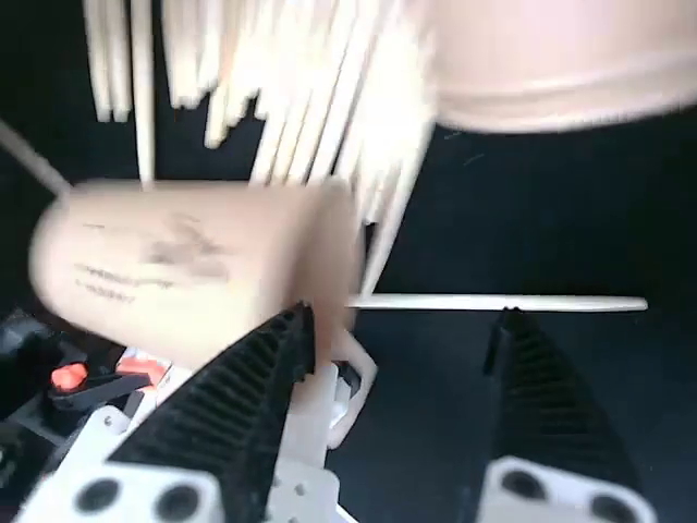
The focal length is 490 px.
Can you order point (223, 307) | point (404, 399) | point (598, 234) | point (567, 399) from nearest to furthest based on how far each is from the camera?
point (567, 399), point (223, 307), point (598, 234), point (404, 399)

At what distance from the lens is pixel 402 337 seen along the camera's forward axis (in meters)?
0.222

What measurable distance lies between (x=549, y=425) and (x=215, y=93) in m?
0.140

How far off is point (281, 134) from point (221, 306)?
2.55 inches

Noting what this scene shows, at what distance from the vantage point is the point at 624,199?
171 mm

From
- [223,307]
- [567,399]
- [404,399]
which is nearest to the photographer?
[567,399]

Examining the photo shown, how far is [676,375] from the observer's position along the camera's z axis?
0.214m

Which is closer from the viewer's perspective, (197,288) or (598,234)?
(197,288)

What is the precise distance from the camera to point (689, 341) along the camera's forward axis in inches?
7.99

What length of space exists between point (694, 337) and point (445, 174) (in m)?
0.126

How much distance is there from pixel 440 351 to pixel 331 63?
0.133 metres

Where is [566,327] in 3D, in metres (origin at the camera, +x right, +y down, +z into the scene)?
(0.093, 0.030, 0.206)

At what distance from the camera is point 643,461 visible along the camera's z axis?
25.1 cm

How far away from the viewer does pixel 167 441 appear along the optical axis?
0.287 feet

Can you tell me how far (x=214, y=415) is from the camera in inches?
3.69

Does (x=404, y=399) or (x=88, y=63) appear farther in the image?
(x=404, y=399)

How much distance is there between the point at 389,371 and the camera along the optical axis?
0.236 metres

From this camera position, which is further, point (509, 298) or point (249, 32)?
point (509, 298)

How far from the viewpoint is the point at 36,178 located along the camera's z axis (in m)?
0.196

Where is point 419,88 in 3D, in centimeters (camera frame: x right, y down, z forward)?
(2.5, -5.2, 15.7)

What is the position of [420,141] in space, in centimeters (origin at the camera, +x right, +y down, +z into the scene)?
(2.7, -3.8, 16.6)

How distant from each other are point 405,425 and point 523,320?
0.160 m
